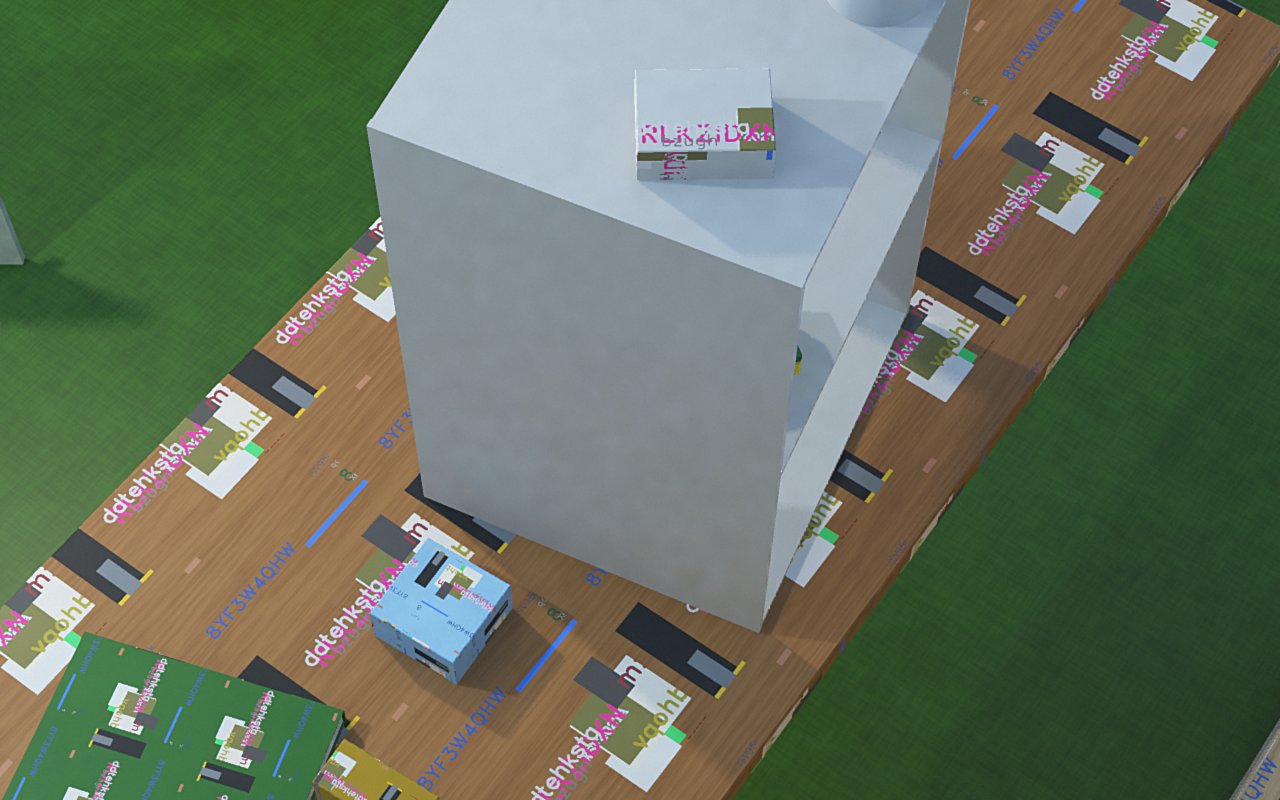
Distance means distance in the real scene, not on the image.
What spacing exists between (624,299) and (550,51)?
17.8 centimetres

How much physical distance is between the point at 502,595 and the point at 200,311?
1.36m

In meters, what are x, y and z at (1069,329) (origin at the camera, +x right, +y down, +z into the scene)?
(0.393, -0.064, 2.053)

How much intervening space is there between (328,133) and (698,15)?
1.76 meters

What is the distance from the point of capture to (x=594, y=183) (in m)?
1.49

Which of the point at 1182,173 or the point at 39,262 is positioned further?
the point at 39,262

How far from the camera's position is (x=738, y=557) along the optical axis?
5.888 feet

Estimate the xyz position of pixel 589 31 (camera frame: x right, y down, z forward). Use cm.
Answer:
(-3.5, -25.6, 155.7)

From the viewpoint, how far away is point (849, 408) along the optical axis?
2.00 meters

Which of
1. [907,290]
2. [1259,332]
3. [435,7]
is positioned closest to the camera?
[907,290]

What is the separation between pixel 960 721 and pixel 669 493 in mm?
1144

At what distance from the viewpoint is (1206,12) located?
2250mm

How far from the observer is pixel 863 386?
6.599ft

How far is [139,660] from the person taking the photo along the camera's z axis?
185.3 cm

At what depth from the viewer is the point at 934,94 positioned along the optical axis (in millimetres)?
1789

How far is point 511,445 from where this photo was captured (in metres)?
1.81

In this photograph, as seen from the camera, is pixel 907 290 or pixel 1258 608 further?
pixel 1258 608

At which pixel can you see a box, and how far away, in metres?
[441,610], 1.853 metres
